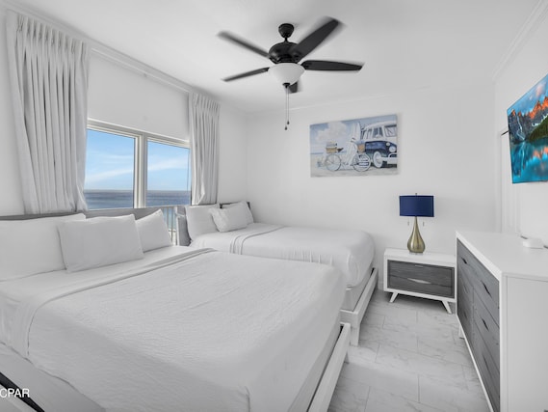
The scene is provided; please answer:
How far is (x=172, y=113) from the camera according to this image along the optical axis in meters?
3.40

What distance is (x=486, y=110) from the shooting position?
3306 mm

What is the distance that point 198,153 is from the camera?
3.71 meters

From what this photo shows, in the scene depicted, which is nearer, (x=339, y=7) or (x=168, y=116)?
(x=339, y=7)

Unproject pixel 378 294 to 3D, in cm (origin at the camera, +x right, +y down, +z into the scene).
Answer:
(138, 118, 358)

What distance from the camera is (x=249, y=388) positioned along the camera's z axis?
853 millimetres

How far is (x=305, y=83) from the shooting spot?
3410mm

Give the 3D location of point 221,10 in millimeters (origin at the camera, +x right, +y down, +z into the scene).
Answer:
(-397, -1484, 2026)

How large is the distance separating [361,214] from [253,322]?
3.12 meters

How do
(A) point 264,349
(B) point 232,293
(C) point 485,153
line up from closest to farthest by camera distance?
1. (A) point 264,349
2. (B) point 232,293
3. (C) point 485,153

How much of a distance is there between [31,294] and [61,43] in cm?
206

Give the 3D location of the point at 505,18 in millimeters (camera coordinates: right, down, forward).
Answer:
(1818, -1470, 2146)

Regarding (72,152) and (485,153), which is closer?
(72,152)

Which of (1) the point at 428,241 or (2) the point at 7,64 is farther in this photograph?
(1) the point at 428,241

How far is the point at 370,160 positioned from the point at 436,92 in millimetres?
1163

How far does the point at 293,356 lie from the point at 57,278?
1.65 m

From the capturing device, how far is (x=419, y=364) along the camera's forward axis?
6.89 ft

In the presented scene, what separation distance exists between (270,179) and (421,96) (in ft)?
8.21

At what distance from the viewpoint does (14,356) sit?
1.39 meters

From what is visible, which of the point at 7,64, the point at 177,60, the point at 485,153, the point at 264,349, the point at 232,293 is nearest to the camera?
the point at 264,349

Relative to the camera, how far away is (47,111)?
214cm

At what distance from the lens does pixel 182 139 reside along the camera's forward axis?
356 cm

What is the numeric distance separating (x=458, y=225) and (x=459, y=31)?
7.26ft
